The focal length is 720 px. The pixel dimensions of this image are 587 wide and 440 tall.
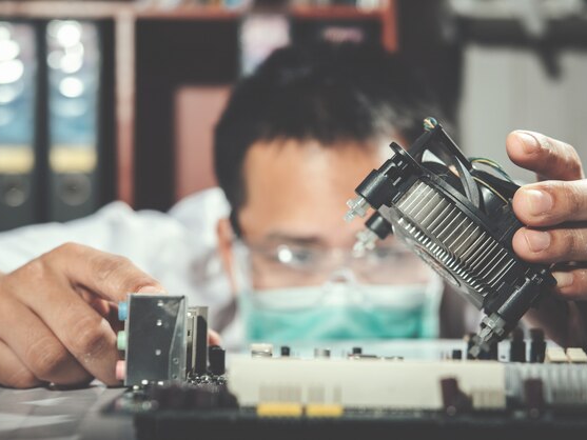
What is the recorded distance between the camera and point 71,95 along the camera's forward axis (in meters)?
2.08

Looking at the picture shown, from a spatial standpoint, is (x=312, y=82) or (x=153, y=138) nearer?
(x=312, y=82)

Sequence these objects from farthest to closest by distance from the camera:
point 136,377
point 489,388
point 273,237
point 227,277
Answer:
1. point 227,277
2. point 273,237
3. point 136,377
4. point 489,388

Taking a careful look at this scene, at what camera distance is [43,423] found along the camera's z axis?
598mm

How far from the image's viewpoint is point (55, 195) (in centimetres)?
207

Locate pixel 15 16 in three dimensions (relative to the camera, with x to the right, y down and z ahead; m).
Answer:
(-0.82, -0.60, 2.12)

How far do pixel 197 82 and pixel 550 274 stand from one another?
192cm

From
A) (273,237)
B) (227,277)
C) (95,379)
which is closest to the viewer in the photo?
(95,379)

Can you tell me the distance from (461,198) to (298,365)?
219 millimetres

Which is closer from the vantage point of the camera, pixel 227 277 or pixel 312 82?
pixel 312 82

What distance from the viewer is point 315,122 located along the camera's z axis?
155 cm

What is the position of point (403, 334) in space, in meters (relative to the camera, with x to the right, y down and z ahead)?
(0.24, 0.25, 1.56)

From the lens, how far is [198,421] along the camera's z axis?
461 mm

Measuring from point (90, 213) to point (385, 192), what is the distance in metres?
1.66

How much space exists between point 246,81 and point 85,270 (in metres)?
1.05

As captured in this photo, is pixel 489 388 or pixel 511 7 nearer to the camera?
pixel 489 388

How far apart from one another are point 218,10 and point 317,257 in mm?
1099

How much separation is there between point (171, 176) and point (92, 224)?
50cm

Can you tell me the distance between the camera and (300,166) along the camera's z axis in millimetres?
1508

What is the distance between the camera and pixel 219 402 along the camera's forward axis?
48 centimetres

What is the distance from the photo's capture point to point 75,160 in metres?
2.10

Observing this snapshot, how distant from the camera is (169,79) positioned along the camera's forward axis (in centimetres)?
241

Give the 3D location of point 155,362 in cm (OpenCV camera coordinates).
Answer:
(-11, 12, 59)
